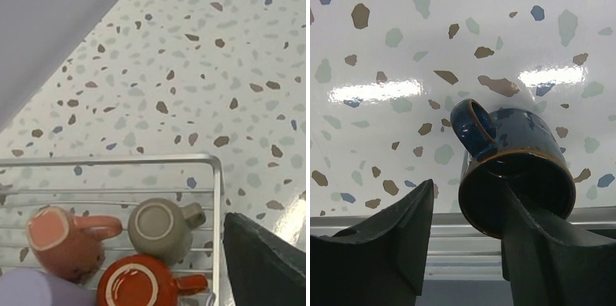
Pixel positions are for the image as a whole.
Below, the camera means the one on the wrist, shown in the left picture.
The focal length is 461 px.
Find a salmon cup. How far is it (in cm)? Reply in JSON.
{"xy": [58, 234], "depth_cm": 44.3}
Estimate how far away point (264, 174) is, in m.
0.569
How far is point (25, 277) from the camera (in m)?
0.384
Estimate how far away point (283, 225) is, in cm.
53.1
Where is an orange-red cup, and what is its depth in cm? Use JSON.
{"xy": [138, 297], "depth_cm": 42.4}
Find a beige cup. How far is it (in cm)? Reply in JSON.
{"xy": [161, 227], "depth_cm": 45.8}
